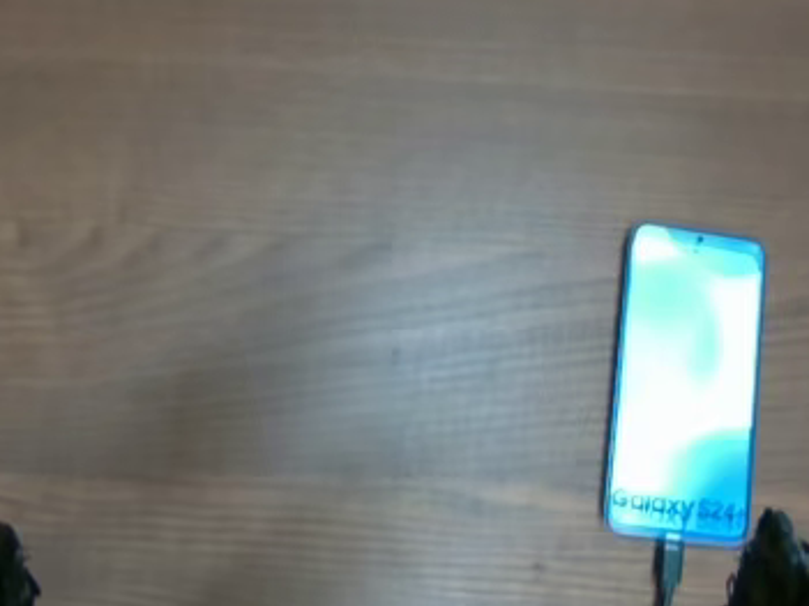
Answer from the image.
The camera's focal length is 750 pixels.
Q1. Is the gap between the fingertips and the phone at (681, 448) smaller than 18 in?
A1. Yes

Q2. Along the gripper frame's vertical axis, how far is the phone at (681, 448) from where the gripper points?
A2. 6.4 in down

